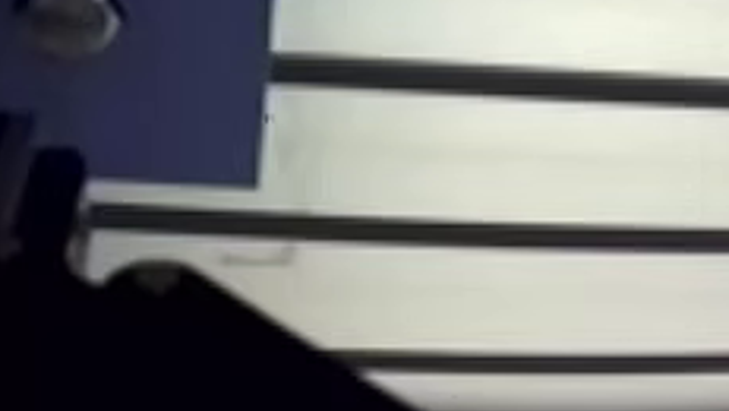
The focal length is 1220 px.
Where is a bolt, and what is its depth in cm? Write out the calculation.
Pixel: (64, 7)
Edges: (20, 14), (121, 14)
Apparent size = 121 - 20 = 101 px
Real size ≈ 1.8 cm
Distance = focal length * real size / apparent size = 1220 * 1.8 / 101 = 21.7 cm
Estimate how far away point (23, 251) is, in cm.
13.5
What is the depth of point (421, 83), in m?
0.310
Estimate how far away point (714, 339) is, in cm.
35.0
